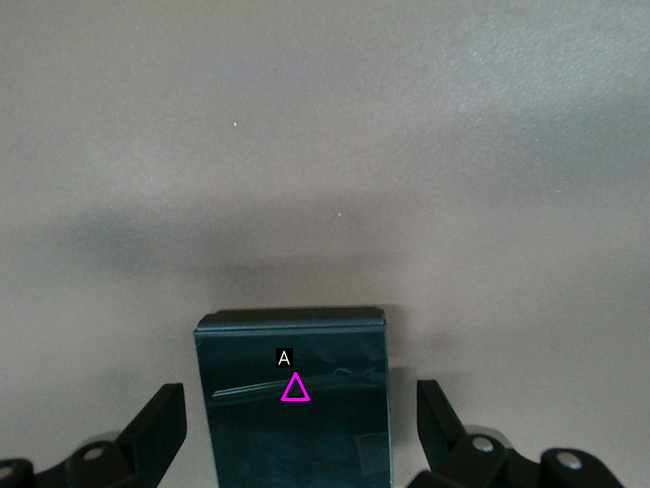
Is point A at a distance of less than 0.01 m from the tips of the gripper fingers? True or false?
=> False.
